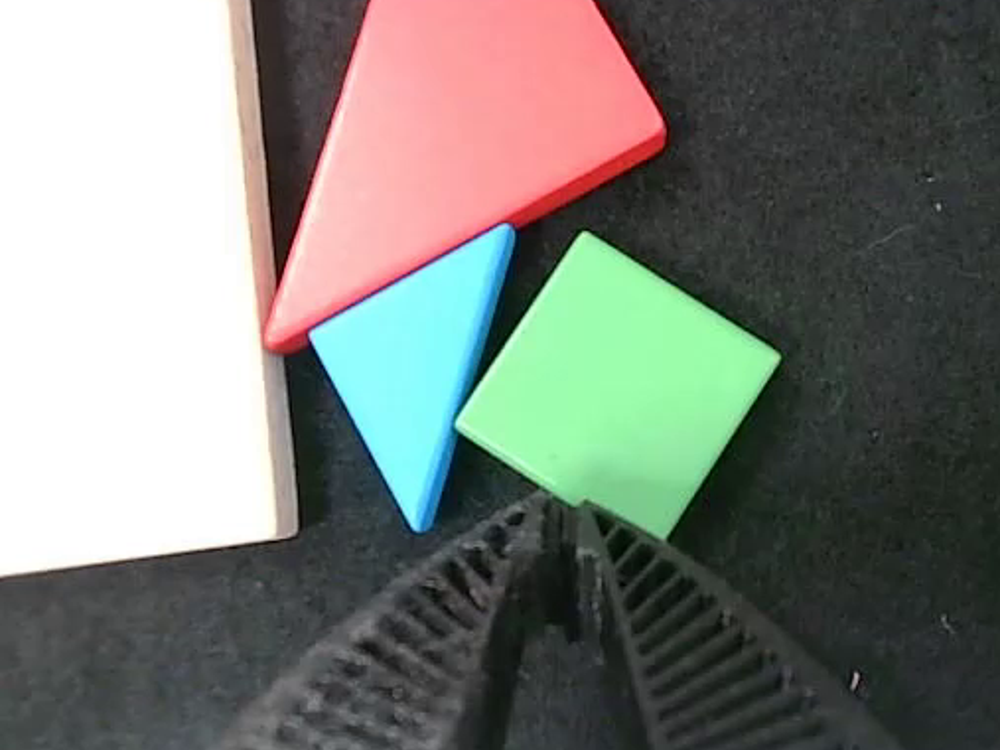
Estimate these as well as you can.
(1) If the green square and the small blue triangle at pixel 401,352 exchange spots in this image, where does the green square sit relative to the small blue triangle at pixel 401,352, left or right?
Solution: Left
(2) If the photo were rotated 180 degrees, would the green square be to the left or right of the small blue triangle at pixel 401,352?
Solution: Left
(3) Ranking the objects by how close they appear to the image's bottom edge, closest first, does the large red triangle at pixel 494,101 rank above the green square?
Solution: No
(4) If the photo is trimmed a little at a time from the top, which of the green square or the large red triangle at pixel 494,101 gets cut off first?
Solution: The large red triangle
